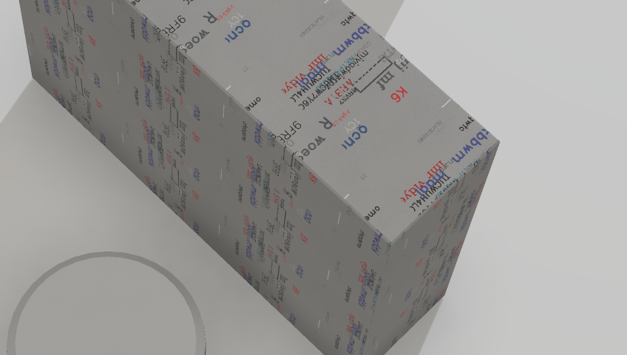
Question: What distance separates point (86, 101) from point (358, 40) (cm)? No need to be exact. Tell me briefly.
Answer: The straight-line distance between point (86, 101) and point (358, 40) is 18 centimeters.

Question: From the camera, how far is point (358, 40) (cm)? No need to be exact. Tell me briefly.
Answer: Along the camera's viewing axis, point (358, 40) is 73 centimeters out.

Question: Taking depth into account, what's the distance between point (460, 109) and point (536, 46) (cm)? No need to be exact. Tell me briefly.
Answer: Straight-line distance, point (460, 109) to point (536, 46): 22 centimeters.

Question: Point (86, 101) vs point (460, 109): is the first one nearer the camera? Yes or no?
Answer: no

Question: Point (397, 322) and point (239, 91): which of them is farther from the lens? Tell me briefly.
Answer: In this photo, of point (397, 322) and point (239, 91), the more distant one is point (397, 322).

Question: please estimate depth for point (536, 46)
Report lengths in cm. No need to be exact. Tell me briefly.
Answer: Looking through the camera, point (536, 46) is about 93 centimeters away.

Question: From this vantage point, how far off is point (424, 9) (cm)? No need to be exact. Tell me briefly.
Answer: In this image, the depth of point (424, 9) is roughly 93 centimeters.

